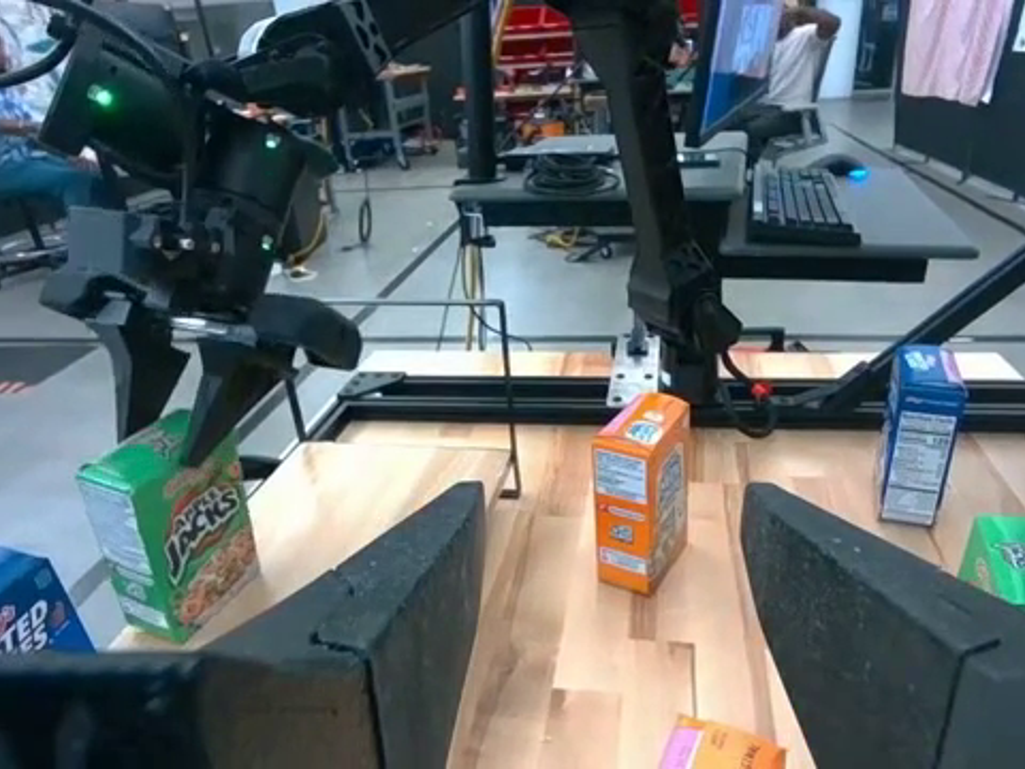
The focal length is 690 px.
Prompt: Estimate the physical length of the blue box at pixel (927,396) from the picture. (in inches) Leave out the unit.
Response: 5.4

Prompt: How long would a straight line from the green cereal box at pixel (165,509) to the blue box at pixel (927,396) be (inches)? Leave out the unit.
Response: 19.8

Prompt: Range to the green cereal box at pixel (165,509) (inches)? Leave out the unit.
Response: 15.7

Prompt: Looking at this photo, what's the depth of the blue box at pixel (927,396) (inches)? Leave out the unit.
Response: 19.3

